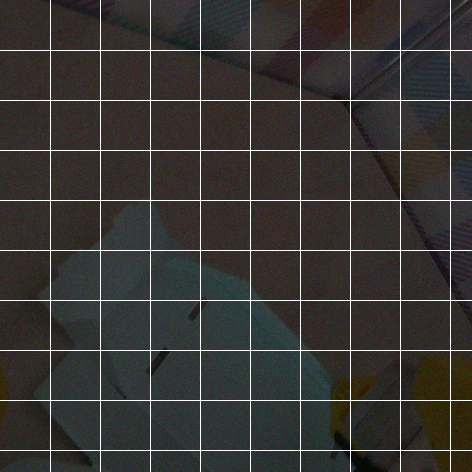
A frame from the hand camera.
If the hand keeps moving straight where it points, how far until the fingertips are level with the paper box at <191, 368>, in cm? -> 13.7 cm
